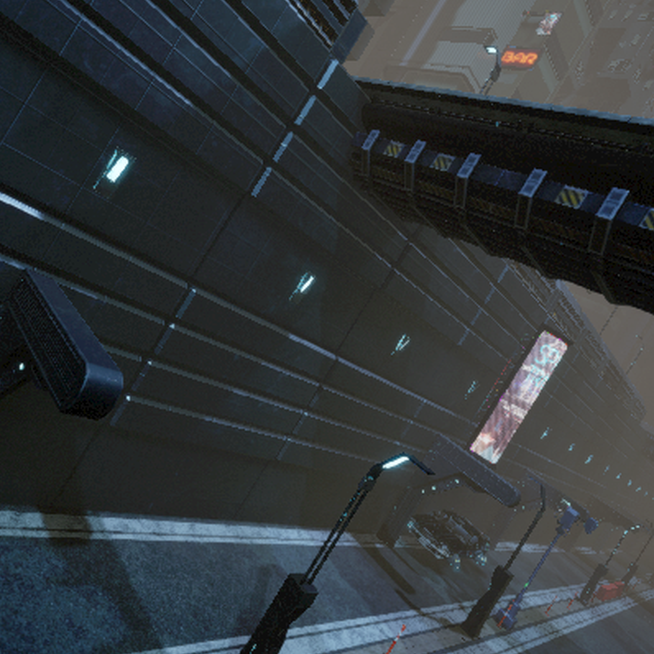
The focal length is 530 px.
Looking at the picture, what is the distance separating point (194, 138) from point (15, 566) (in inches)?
344

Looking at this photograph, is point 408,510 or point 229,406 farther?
point 408,510

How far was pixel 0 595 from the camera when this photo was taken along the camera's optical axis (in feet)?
30.0

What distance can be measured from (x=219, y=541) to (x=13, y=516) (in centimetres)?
580

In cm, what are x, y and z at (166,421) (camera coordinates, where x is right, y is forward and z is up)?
(-388, 1263, -221)

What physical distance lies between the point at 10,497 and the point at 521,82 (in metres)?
48.1

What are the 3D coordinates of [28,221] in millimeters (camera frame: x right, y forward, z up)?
(-5131, 8421, 1822)

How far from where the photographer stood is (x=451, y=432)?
77.7 feet

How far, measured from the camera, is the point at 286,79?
10492 millimetres

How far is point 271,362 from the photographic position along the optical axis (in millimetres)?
14478

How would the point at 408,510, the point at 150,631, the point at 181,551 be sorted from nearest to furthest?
the point at 150,631 < the point at 181,551 < the point at 408,510

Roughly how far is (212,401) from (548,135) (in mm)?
9551

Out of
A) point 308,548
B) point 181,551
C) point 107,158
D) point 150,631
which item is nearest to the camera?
point 107,158

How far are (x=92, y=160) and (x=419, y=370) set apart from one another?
14.2 meters

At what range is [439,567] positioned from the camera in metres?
24.3

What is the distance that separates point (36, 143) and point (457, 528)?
2396 cm

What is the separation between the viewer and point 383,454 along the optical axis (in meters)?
20.5

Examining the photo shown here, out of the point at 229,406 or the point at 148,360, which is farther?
the point at 229,406

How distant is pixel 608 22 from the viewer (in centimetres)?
5701

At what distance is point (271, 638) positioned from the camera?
10.8 m

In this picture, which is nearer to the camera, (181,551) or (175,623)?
(175,623)

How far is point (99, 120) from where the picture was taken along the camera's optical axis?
28.2ft

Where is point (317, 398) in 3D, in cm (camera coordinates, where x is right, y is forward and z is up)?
(-35, 1624, -207)
